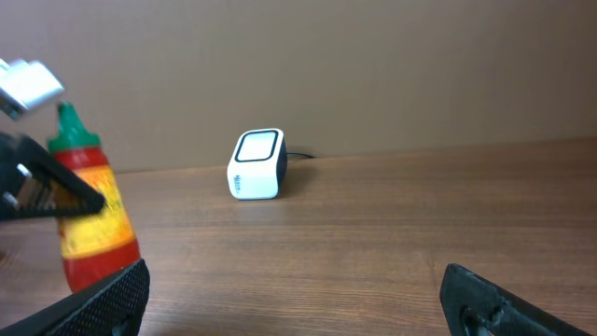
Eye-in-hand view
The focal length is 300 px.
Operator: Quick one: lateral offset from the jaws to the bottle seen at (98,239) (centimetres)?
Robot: Left: 16.4 centimetres
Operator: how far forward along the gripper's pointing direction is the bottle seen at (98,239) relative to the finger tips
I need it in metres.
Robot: Approximately 0.128 metres
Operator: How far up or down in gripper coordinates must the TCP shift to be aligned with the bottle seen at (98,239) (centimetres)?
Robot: Down: 8.6 centimetres
